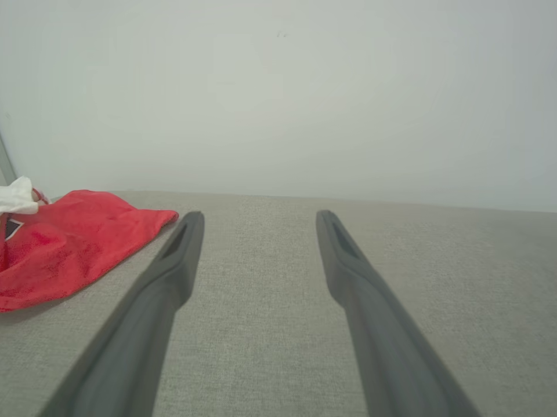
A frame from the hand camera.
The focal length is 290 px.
Query: Which would the camera see as farther away: the point at column 458, row 214 or the point at column 209, row 66?
[A] the point at column 458, row 214 [B] the point at column 209, row 66
Result: B
Query: What's the distance from my viewpoint to the point at column 497, row 313?
[A] 0.272 meters [B] 0.692 meters [C] 1.104 meters [D] 0.434 meters
Result: A
Query: What depth does the camera see the point at column 119, row 242 at?
[A] 0.819 meters [B] 0.318 meters [C] 1.316 meters [D] 0.510 meters
Result: B
Query: How far from the camera would you say the point at column 441, row 15 is?
[A] 1.132 meters [B] 0.516 meters
Result: B
Query: what depth is the point at column 351, row 311 at
[A] 0.076 meters [B] 0.137 meters
Result: A
Query: How far is the point at column 351, row 311 from the point at column 497, row 313?
[A] 0.132 meters [B] 0.283 meters
Result: B
Query: Estimate the camera's range to the point at column 471, row 145.
[A] 0.636 meters [B] 0.920 meters [C] 1.330 meters [D] 0.439 meters
Result: A
Query: Calculate the distance from the point at column 441, row 15 to the point at column 471, row 145.
[A] 0.283 meters [B] 0.166 meters
Result: A
